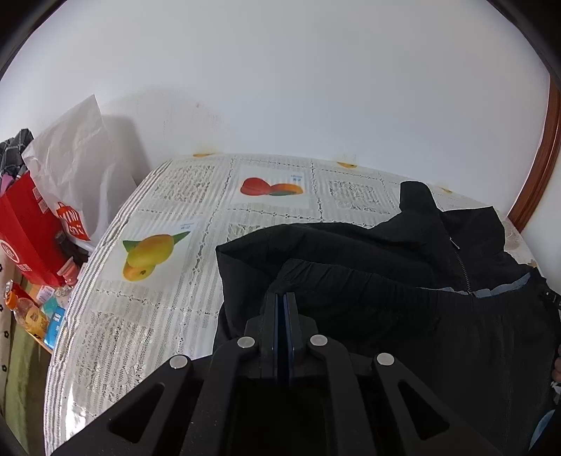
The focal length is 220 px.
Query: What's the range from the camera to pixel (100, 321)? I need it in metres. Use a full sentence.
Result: The depth of pixel (100, 321) is 0.13 metres.
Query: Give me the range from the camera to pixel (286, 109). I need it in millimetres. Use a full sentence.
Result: The camera is separated from pixel (286, 109) by 281 millimetres.
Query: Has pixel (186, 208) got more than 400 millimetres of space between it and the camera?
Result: No
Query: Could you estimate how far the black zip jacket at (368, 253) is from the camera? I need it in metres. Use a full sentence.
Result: The camera sees the black zip jacket at (368, 253) at a depth of 0.17 metres.
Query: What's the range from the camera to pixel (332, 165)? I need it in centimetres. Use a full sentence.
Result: The depth of pixel (332, 165) is 33 centimetres.
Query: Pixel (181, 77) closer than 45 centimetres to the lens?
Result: Yes
